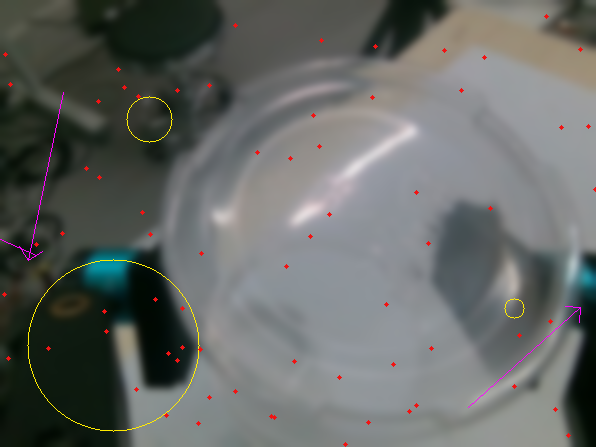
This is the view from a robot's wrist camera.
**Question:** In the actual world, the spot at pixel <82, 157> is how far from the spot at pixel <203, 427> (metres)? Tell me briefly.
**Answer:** Close to 1.32 meters.

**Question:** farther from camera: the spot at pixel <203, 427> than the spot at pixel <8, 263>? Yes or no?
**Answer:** No.

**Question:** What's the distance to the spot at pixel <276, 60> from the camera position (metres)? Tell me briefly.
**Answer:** That's 1.58 meters.

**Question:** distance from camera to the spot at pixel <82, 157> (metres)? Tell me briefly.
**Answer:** That's 1.39 meters.

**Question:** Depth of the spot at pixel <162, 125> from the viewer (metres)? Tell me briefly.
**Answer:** Depth: 1.32 meters.

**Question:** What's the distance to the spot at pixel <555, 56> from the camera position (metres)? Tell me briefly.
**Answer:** About 0.56 meters.

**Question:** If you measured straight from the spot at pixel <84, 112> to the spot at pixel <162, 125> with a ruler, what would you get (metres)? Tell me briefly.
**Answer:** Close to 0.34 meters.

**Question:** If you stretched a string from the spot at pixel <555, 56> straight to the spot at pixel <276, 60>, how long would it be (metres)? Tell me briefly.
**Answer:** ~1.19 meters

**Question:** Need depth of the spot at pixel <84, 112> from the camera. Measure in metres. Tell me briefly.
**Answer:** 1.42 meters, roughly.

